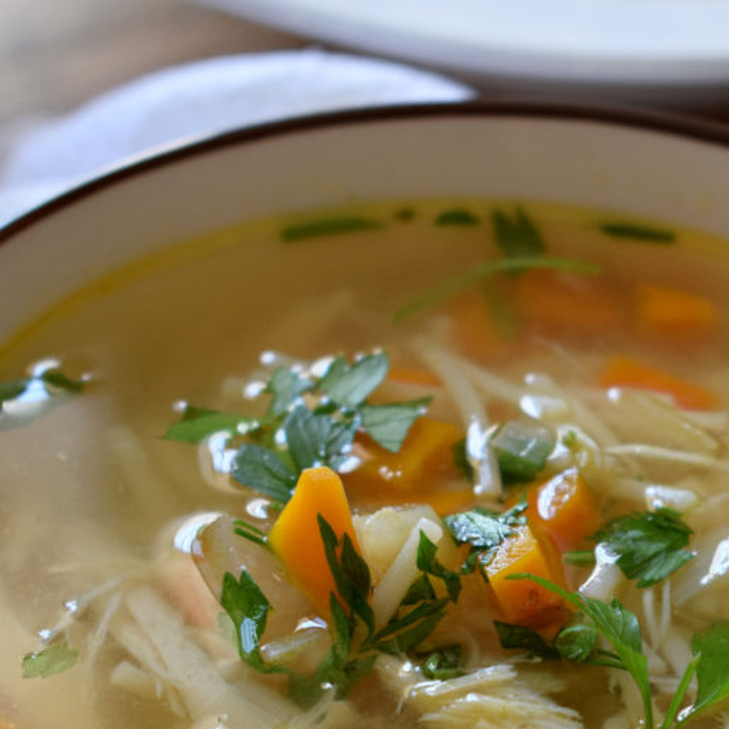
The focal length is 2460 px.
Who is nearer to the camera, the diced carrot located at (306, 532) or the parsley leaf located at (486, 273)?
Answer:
The diced carrot is closer to the camera.
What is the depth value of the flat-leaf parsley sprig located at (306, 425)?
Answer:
I'd estimate 32.1 centimetres.
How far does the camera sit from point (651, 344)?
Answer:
I'd say 35.3 centimetres.
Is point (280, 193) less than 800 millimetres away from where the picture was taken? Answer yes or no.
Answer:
Yes
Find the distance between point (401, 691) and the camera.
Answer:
Roughly 29.4 centimetres.
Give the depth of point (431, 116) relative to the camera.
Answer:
35.1 centimetres from the camera.
